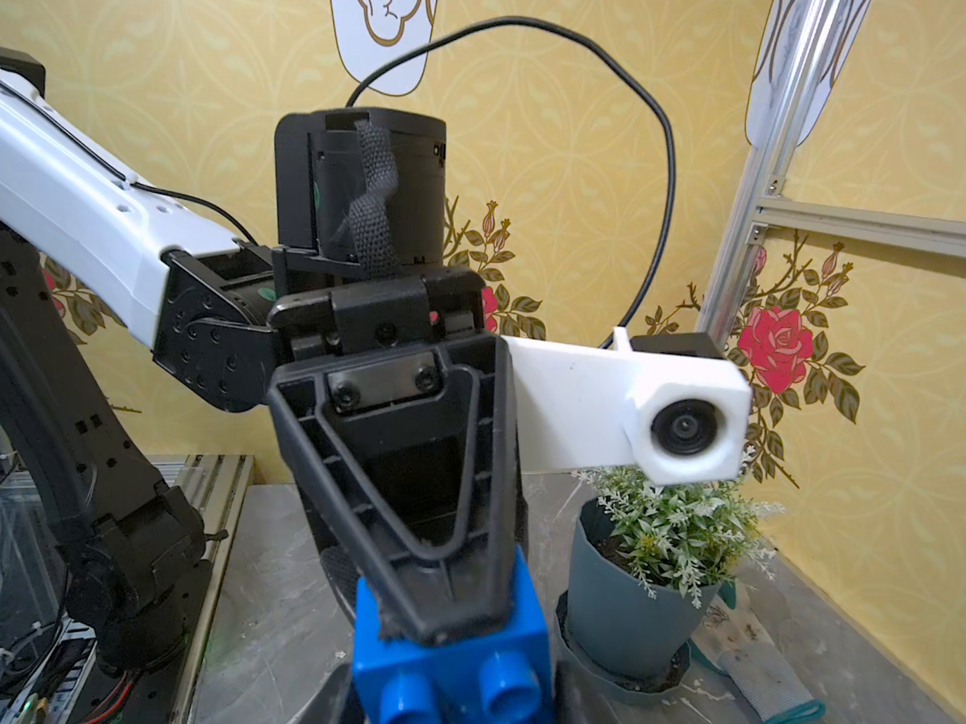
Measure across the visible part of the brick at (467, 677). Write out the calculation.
Actual span ≈ 3.3 cm
Edge pixels: (360, 697), (551, 663)
Span in the image = √((551 − 360)² + (697 − 663)²) = 194 px
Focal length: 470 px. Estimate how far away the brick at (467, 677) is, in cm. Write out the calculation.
Depth = focal length × actual span ÷ span in the image = 470 × 3.3 ÷ 194 = 8.0 cm
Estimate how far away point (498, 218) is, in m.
0.664
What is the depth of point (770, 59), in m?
0.648
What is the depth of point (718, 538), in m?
0.388
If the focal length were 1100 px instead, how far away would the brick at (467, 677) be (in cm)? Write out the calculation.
Depth = focal length × actual span ÷ span in the image = 1100 × 3.3 ÷ 194 = 18.7 cm
